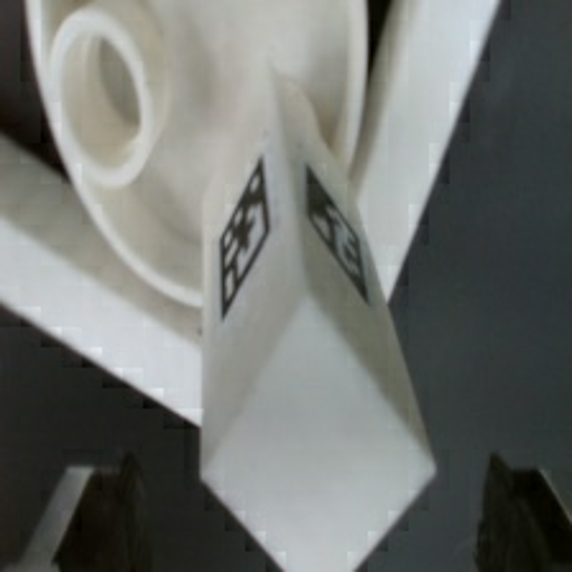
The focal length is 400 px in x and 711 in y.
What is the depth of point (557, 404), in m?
0.190
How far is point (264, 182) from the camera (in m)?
0.105
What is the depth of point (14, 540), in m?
0.228
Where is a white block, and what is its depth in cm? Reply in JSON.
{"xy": [315, 437], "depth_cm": 8.3}
